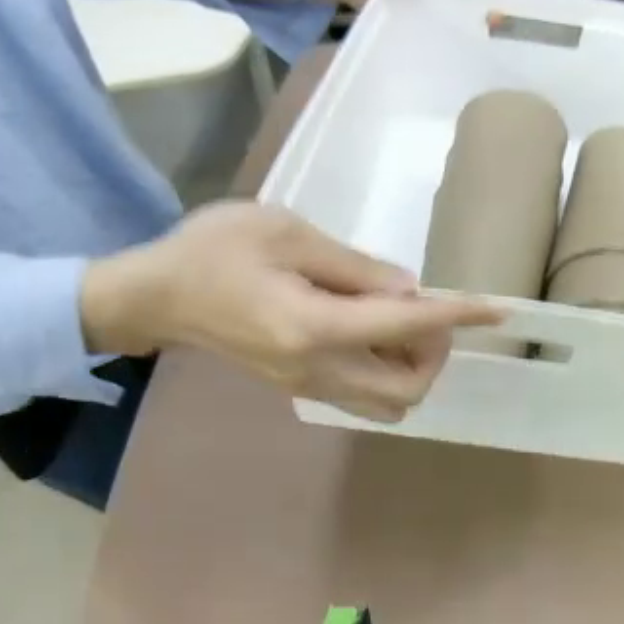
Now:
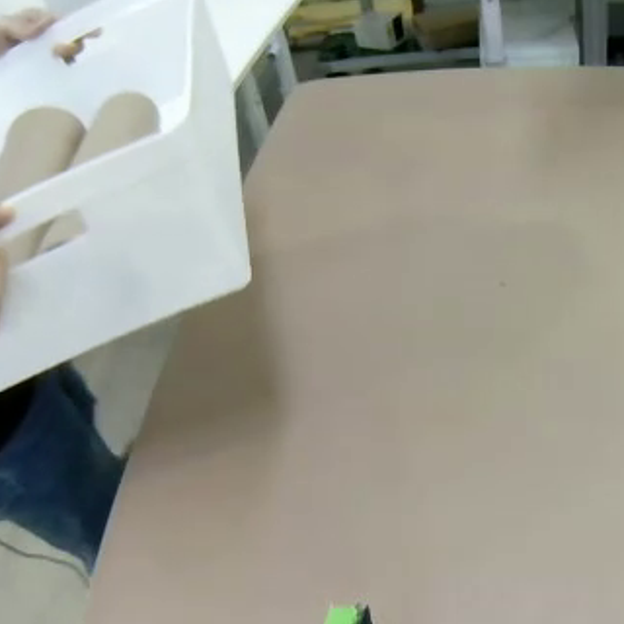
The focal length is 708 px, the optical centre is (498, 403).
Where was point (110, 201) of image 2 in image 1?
moved
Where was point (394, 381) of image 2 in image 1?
hidden
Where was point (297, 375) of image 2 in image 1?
hidden
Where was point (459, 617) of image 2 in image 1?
[455, 590]
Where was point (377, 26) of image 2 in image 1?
out of view
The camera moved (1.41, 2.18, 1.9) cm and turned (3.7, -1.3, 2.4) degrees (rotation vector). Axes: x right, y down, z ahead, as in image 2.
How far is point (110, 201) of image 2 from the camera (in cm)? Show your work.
Same point in image 1: it moved, so can't triangulate
Depth ≈ 36.9 cm
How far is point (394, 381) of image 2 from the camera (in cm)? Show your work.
Same point in image 1: hidden, so can't triangulate
Depth ≈ 61.4 cm
